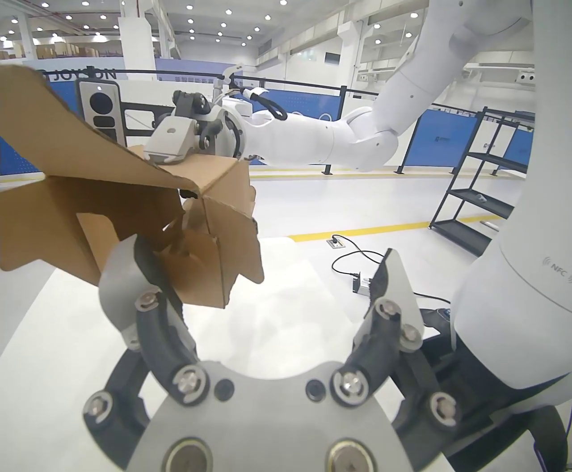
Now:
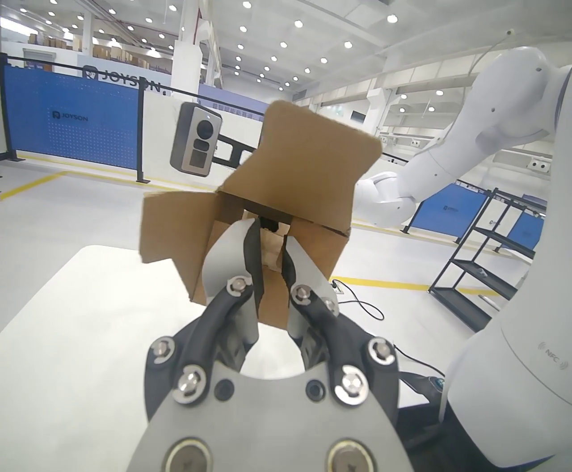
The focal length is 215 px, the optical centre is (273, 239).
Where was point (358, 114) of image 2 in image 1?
[332, 55]
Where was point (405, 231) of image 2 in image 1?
[399, 172]
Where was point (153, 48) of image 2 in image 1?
[97, 33]
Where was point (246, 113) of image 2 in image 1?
[206, 78]
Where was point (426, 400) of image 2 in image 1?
[437, 332]
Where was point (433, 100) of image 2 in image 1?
[409, 25]
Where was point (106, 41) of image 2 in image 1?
[47, 38]
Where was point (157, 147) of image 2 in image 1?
hidden
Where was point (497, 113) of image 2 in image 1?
[465, 7]
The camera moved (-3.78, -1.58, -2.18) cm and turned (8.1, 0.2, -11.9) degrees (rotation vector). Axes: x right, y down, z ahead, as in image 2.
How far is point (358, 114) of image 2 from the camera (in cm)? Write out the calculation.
Match in image 1: (332, 55)
Lens distortion: too large to triangulate
Estimated depth ≈ 562.3 cm
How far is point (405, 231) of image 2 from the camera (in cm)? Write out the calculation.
Match in image 1: (399, 172)
Lens distortion: small
With the camera's turn undone = (399, 172) rotated by (-8.1, -0.2, 11.9) degrees = (403, 230)
Shift in x = 403 - 405 = -2 px, too small to triangulate
Estimated depth ≈ 372.6 cm
